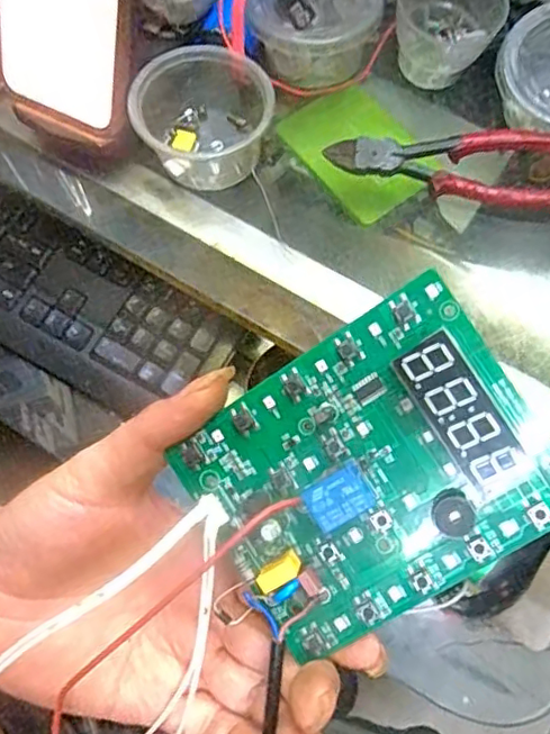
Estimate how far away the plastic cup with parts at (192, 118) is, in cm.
36.4
